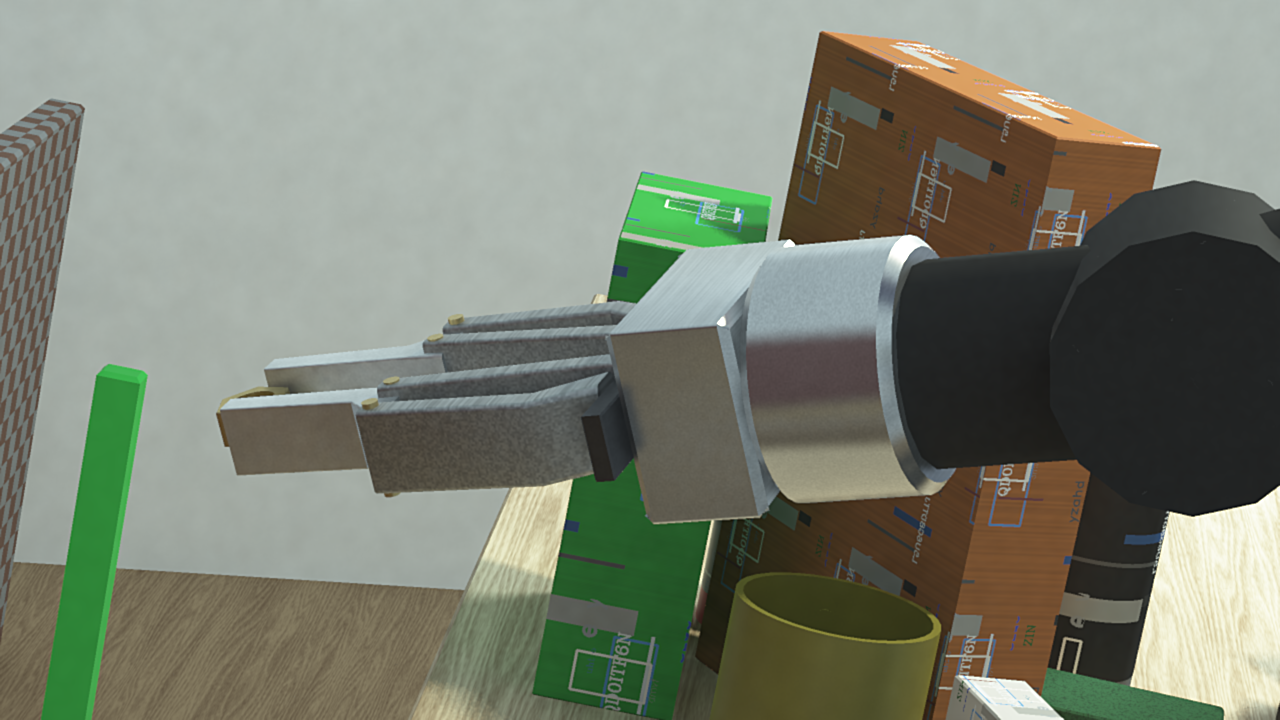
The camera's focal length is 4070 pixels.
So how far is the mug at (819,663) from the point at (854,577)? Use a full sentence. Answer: The point at (854,577) lies at a distance from the mug at (819,663) of about 0.13 m.
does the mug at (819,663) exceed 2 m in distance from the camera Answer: no
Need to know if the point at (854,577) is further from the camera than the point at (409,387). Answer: yes
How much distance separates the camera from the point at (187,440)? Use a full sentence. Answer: The point at (187,440) sits 4.87 m from the camera.
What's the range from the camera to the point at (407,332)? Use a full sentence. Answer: The depth of the point at (407,332) is 4.93 m.
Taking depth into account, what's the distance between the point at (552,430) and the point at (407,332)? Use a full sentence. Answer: The point at (552,430) and the point at (407,332) are 3.88 m apart.
